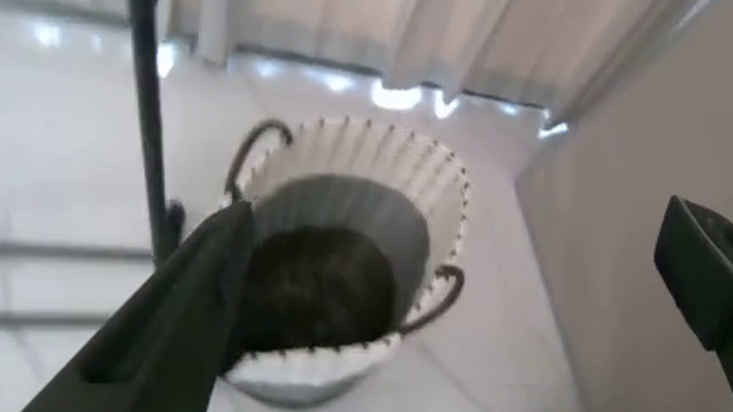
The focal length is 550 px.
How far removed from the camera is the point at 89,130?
128.0 cm

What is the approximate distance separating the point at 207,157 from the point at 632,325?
1043 millimetres

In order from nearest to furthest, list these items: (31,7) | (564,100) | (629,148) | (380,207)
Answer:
1. (380,207)
2. (629,148)
3. (31,7)
4. (564,100)

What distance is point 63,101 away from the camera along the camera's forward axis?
1.302 meters

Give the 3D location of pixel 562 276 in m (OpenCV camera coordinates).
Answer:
(0.498, 0.180, 1.346)

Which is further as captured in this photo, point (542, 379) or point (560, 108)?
point (560, 108)

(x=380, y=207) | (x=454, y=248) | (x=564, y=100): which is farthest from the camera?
(x=564, y=100)

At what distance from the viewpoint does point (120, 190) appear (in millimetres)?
1220

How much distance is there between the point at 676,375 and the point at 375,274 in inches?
25.14

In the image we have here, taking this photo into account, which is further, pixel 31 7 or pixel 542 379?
pixel 31 7

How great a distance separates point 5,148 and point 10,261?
27.1 centimetres

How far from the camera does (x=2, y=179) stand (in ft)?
3.813

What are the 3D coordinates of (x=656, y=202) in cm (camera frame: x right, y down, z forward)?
(62.0, -0.8, 111.5)

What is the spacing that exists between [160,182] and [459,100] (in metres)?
1.082

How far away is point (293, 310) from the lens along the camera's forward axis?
3.752 feet

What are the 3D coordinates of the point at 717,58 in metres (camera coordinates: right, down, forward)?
(0.701, -0.298, 1.039)

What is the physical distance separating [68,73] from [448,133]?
38.26 inches

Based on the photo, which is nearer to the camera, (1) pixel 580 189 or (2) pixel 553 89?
(1) pixel 580 189

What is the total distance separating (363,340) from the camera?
1071 mm

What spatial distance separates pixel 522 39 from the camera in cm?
154.8

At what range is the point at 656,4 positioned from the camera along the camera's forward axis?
1.408 meters

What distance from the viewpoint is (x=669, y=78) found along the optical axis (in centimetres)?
114.3

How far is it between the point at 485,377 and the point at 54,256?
3.018 ft
